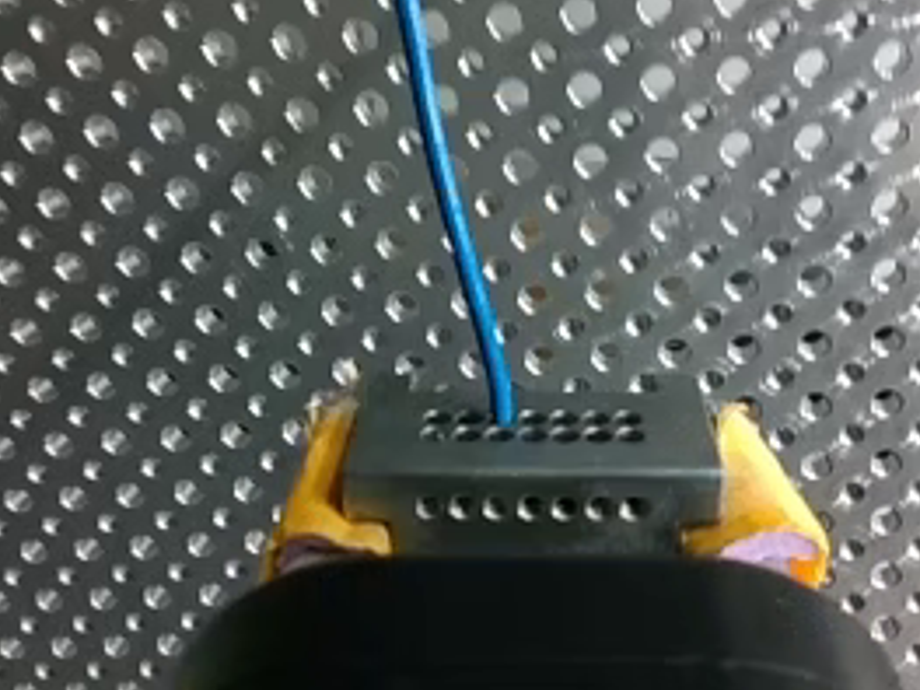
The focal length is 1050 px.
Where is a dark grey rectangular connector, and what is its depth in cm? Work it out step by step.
Position in the image: (578, 481)
Endpoints: (348, 467), (718, 467)
Size in pixels = 718 - 348 = 370 px
Physical size ~ 4.0 cm
Distance from the camera = focal length * physical size / size in pixels = 1050 * 4.0 / 370 = 11.4 cm
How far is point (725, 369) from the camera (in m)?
0.312
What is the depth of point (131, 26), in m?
0.294
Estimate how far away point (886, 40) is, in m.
0.275
